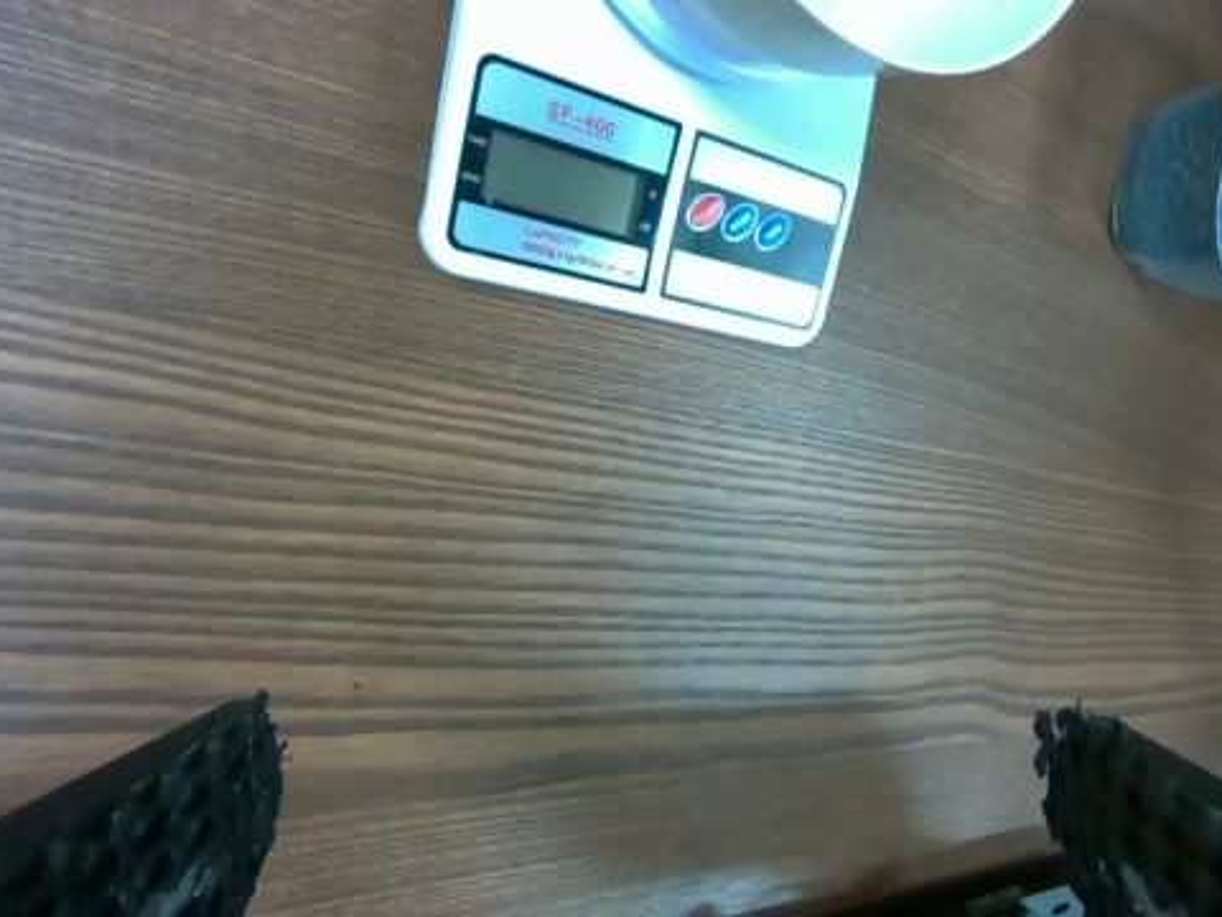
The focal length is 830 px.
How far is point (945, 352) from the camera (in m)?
0.377
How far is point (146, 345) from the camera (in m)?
0.220
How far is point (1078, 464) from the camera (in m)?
0.444
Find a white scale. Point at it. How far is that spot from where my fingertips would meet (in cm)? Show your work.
Where the fingertips would meet: pixel (672, 753), depth: about 9.5 cm
White scale: pixel (642, 182), depth: about 26.4 cm
Ahead = object depth - fingertip depth = 26.4 - 9.5 = 16.9 cm
Right of the fingertips: about -1.1 cm
Down from the fingertips: about -12.3 cm
Straight-line distance = sqrt(ahead^2 + right^2 + down^2) = sqrt(16.9^2 + (-1.1)^2 + (-12.3)^2) = 20.9 cm
